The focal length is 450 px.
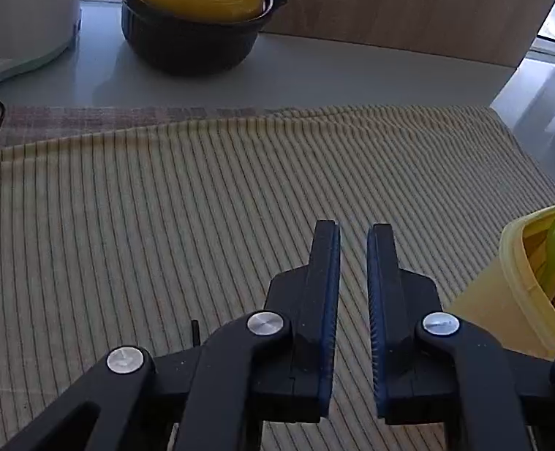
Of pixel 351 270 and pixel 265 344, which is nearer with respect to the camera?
pixel 265 344

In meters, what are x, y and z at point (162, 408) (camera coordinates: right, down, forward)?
(-0.021, 0.034, 0.075)

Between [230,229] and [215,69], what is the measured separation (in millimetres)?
194

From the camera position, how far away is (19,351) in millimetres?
233

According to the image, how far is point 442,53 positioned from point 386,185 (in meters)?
0.379

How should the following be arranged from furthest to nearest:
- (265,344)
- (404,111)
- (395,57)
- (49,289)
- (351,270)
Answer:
(395,57), (404,111), (351,270), (49,289), (265,344)

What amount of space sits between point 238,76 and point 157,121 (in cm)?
12.5

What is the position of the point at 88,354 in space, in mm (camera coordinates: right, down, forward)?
(-115, 83, 250)

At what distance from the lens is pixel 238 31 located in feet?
1.302

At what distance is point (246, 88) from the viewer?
17.85 inches

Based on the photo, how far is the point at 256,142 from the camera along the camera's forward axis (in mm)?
401

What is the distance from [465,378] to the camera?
6.7 centimetres

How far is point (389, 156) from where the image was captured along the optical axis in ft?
1.468

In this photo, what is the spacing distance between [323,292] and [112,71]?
39.2 cm

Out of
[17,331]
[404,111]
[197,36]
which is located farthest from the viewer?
[404,111]

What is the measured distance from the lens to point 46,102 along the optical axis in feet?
1.163

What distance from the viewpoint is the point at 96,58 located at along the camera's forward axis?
0.410m

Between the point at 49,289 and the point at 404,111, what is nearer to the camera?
the point at 49,289

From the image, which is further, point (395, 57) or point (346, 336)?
point (395, 57)

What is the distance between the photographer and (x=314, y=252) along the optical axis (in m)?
0.107

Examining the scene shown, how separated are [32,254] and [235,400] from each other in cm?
25.8

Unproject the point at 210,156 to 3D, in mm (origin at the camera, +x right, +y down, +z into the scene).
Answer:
(-57, -56, 375)

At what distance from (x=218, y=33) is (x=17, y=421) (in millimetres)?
355
